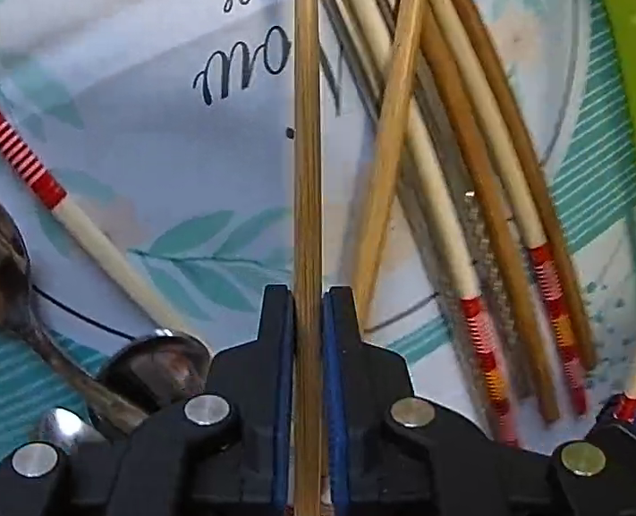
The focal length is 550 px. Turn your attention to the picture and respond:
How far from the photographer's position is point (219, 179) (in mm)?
135

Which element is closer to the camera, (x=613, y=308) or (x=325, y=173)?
(x=325, y=173)

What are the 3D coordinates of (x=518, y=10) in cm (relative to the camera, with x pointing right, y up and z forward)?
(6.1, 7.1, 14.4)

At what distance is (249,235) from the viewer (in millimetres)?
142

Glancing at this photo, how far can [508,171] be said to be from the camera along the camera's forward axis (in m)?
0.149

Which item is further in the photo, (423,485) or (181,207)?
(181,207)

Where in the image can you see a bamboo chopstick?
[304,115]

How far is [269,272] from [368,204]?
32 millimetres

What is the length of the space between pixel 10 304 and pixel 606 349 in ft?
0.702

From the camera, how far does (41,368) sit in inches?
5.43

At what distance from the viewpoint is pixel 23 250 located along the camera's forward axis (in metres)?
0.112

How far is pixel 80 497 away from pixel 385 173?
0.338ft

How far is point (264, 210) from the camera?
14.1cm

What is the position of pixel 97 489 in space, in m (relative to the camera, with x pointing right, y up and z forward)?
(-0.031, -0.034, 0.070)

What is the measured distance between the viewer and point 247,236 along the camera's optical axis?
14.3 cm

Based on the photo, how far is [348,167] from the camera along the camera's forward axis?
14.4 centimetres

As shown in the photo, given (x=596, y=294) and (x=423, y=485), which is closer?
(x=423, y=485)

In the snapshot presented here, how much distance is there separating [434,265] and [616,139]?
82 mm
